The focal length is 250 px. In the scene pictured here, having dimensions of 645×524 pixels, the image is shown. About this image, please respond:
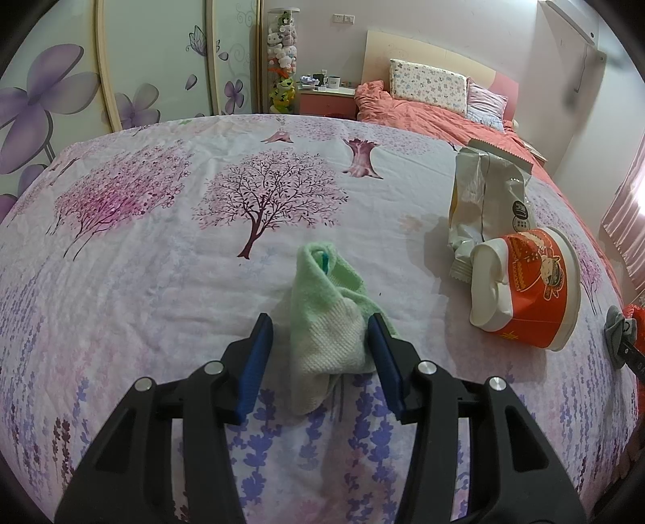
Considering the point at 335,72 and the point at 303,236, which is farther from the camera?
the point at 335,72

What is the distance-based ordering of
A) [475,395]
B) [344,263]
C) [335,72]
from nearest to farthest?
[475,395] → [344,263] → [335,72]

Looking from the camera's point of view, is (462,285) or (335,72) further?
(335,72)

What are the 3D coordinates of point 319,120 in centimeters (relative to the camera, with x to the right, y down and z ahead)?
(-0.4, -20.9, 31.9)

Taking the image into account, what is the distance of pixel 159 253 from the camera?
14.8 centimetres

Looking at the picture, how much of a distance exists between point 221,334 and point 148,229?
11.6 centimetres

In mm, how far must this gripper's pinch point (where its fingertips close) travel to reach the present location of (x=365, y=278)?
42

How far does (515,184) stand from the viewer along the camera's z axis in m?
0.160

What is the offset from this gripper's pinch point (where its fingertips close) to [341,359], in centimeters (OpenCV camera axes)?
(0.8, 0.4, -3.5)

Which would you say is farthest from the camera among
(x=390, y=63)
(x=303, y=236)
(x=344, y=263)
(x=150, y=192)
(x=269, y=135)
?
(x=390, y=63)

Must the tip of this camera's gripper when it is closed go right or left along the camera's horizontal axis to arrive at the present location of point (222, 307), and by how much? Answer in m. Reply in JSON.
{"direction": "left", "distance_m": 0.055}

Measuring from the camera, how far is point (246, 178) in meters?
0.208

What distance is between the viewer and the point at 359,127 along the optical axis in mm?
314

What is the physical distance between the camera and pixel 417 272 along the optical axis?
0.157 metres

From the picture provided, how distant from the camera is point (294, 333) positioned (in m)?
0.105

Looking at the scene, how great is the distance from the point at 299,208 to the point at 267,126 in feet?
0.621

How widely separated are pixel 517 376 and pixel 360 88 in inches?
74.30

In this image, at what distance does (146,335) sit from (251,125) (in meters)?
0.296

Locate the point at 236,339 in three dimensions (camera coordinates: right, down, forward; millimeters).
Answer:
(-44, 39, 119)

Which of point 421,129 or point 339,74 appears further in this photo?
point 339,74

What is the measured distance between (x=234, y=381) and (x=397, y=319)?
0.315ft

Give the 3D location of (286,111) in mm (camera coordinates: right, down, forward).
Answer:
(-290, -1259, 1763)

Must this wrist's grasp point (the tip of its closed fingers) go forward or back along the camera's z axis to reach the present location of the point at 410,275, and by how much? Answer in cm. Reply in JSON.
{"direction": "forward", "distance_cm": 2.5}

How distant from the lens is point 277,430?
0.304ft

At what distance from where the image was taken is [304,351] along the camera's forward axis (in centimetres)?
9.7

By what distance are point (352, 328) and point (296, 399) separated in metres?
0.040

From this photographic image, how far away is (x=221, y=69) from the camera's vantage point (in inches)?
41.36
